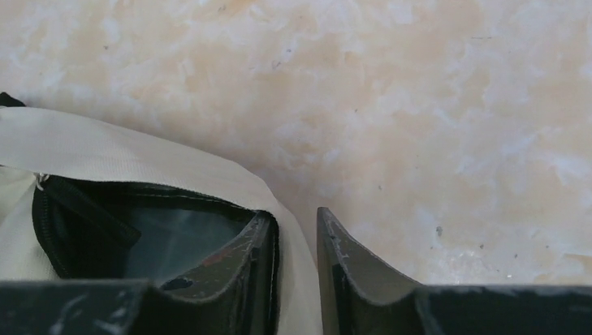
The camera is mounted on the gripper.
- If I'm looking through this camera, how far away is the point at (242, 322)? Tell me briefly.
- The depth of the point at (242, 322) is 7.6 cm.
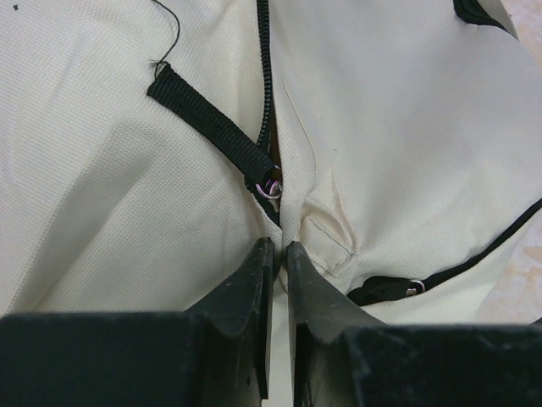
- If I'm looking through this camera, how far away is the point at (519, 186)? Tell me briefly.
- The depth of the point at (519, 186) is 19.7 cm.
